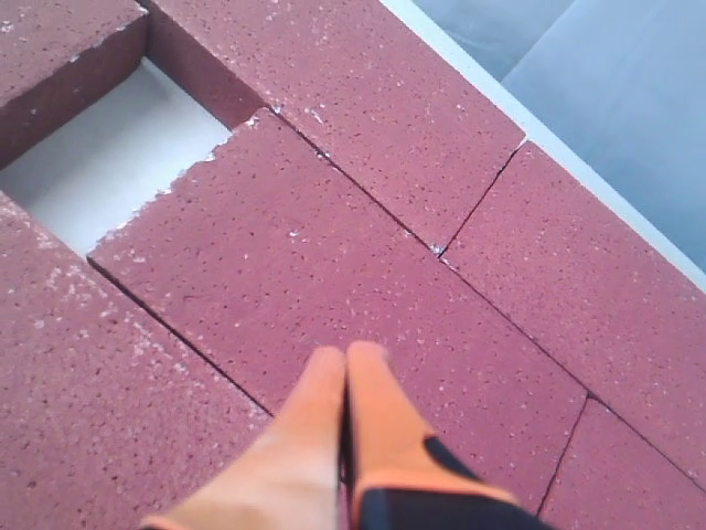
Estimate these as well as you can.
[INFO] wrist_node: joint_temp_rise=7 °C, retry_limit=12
### From this vantage point, how far off is the spot at pixel x=44, y=320?
About 222 mm from the camera.

### quick q: the spot at pixel x=179, y=308 farther from cam than the spot at pixel x=160, y=151?
No.

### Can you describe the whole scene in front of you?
Reddish, speckled brick-like blocks are laid in diagonal rows on a pale surface, with an open gap at the upper left where the surface shows through. Orange gripper fingertips with dark parts reach in from the bottom, close together over one of the blocks. A smooth blue-grey surface is visible beyond a pale edge at the upper right.

### Let me know the depth of the middle-row brick at x=332, y=287.
About 270 mm from the camera.

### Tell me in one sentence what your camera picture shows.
An orange and black gripper is held over rows of reddish brick-like blocks, with a gap in one row.

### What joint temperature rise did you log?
7 °C

